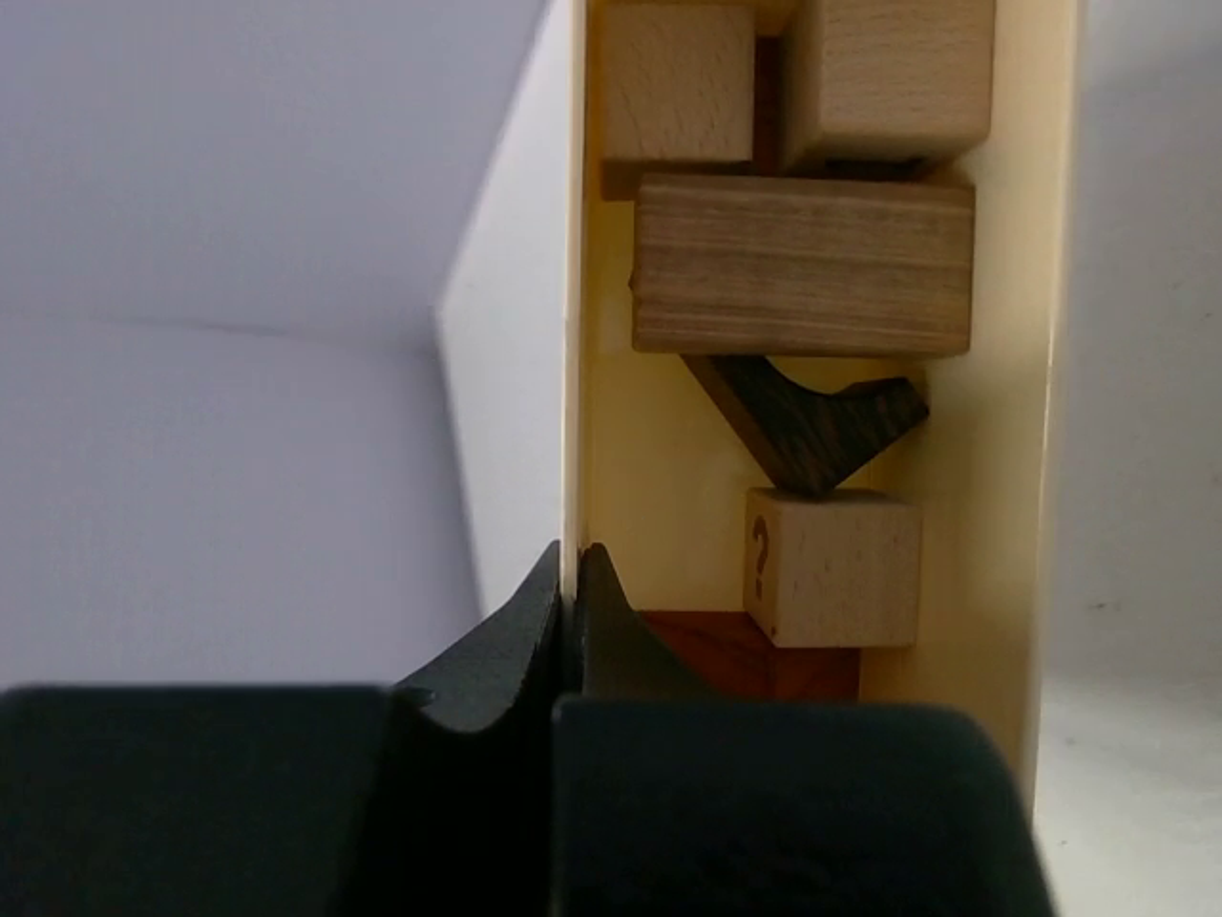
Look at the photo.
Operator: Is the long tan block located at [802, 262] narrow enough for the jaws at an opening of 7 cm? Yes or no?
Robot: Yes
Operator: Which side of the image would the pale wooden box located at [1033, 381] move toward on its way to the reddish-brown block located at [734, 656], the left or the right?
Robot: Left
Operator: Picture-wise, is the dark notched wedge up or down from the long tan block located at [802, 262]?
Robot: Down
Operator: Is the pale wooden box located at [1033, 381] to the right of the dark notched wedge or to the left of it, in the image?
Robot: Right
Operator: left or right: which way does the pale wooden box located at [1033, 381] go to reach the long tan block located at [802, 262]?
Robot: Left
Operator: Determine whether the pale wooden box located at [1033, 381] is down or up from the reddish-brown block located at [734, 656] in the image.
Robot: Up
